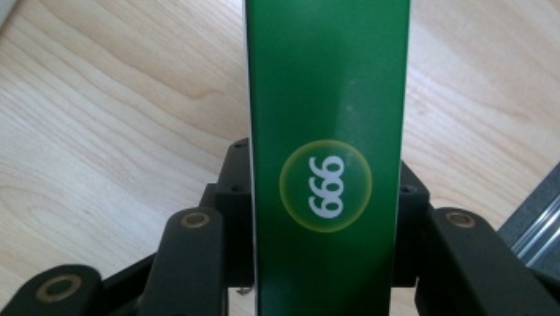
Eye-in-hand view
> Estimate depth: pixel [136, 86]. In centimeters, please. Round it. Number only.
20
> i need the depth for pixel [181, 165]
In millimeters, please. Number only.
209
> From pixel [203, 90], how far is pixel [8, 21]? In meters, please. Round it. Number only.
0.11
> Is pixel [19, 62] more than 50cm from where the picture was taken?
No
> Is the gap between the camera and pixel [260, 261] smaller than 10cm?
Yes
